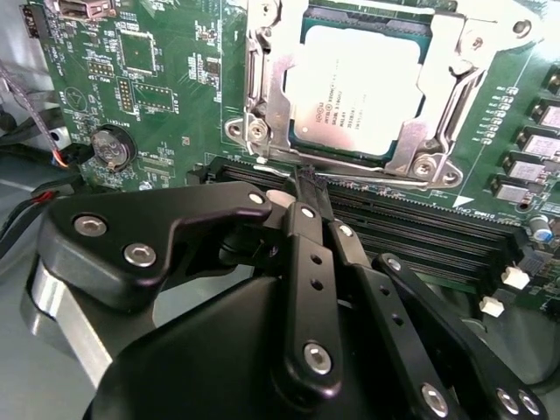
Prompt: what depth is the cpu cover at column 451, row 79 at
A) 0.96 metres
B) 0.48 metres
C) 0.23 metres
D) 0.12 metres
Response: D

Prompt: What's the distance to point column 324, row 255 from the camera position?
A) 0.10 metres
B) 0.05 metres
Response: A

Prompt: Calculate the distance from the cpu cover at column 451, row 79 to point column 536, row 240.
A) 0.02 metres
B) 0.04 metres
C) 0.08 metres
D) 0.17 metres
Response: C

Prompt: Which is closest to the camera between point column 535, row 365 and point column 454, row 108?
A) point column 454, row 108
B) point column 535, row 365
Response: A

